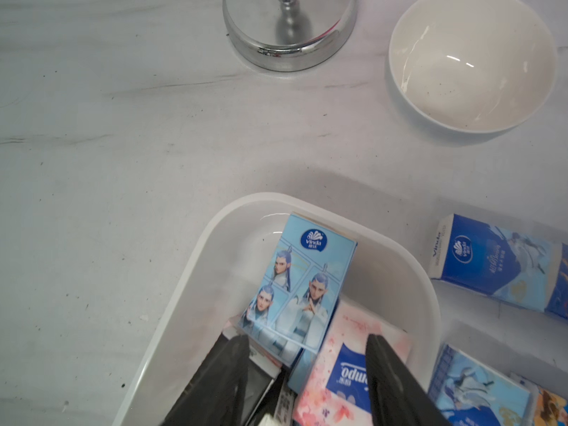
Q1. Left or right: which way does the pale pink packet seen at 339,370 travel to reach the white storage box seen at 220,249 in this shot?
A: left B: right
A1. A: left

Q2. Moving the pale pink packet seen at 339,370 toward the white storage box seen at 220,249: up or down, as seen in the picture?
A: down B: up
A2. B: up

